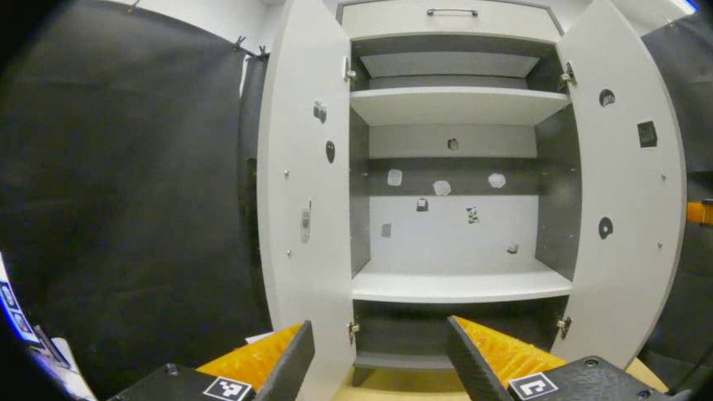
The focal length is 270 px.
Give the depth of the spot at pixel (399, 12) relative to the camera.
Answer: 43.5 centimeters or so.
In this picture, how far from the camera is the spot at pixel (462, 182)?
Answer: Estimated at 66.9 centimeters.
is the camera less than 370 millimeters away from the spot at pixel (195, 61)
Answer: nope
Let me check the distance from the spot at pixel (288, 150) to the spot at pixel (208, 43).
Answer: The distance is about 100.1 centimeters.
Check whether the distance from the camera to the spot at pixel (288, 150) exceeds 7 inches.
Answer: yep
